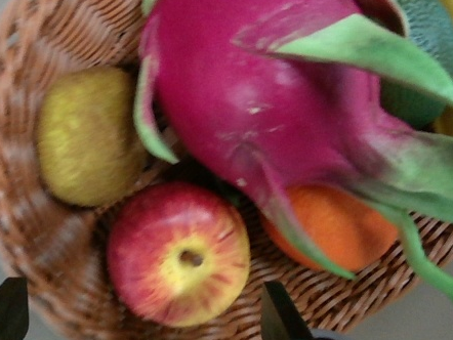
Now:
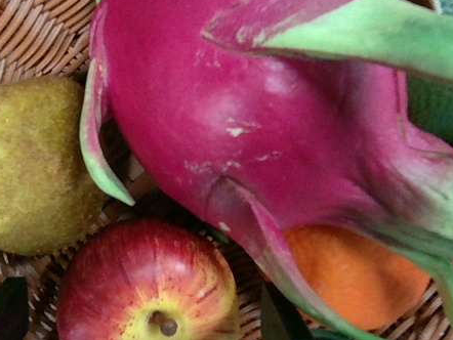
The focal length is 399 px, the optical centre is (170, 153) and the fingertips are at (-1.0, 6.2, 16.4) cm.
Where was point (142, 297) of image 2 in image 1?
[177, 236]
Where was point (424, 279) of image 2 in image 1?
[392, 232]
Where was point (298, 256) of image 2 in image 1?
[295, 211]
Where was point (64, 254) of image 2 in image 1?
[112, 207]
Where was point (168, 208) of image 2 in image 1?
[194, 173]
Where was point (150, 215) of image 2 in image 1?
[179, 179]
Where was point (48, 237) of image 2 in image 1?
[104, 191]
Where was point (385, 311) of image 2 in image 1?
[362, 255]
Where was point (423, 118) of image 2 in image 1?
[396, 107]
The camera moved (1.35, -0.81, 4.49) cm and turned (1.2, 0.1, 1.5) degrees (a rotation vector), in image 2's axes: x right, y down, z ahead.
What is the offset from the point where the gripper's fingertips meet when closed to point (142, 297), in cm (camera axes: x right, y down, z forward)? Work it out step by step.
Match in image 1: (177, 236)
Lens distortion: small
Without the rotation = (177, 236) rotated by (-1.2, -0.1, -1.5) degrees = (179, 245)
Parallax in y = 245 - 297 = -52 px
Pixels from centre = 245 - 153 = 92 px
Depth = (focal length * move down - pixels from centre * move ahead) / parallax = (399 * (-0.81) - 92 * 4.49) / (-52) = (-323.19 - 413.08) / (-52) = -736.27 / (-52) = 14.2 cm
Right of the camera = (x - centre x) * depth / focal length = (142 - 170) * 14.2 / 399 = -1.0 cm
Down from the camera = (y - centre y) * depth / focal length = (297 - 153) * 14.2 / 399 = 5.1 cm
From the fingertips = (right, down, depth) - fingertips = (-1.0, 5.1, 14.2) - (-1.0, 6.2, 16.4) = (0.0, -1.1, -2.2) cm
Is that point where the fingertips would close? maybe
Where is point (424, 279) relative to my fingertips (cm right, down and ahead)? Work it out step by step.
Match in image 1: (392, 232)
Lens distortion: small
Without the rotation = (392, 232) rotated by (-1.2, -0.1, -1.5) degrees = (394, 235)
Parallax in y = 235 - 279 = -44 px
Pixels from centre = 235 - 153 = 82 px
Depth = (focal length * move down - pixels from centre * move ahead) / parallax = (399 * (-0.81) - 82 * 4.49) / (-44) = (-323.19 - 368.18) / (-44) = -691.37 / (-44) = 15.7 cm
Right of the camera: about 10.2 cm
Down from the camera: about 5.0 cm
From the fingertips = (right, down, depth) - fingertips = (10.2, 5.0, 15.7) - (-1.0, 6.2, 16.4) = (11.2, -1.2, -0.7) cm
Is that point where the fingertips would close? no
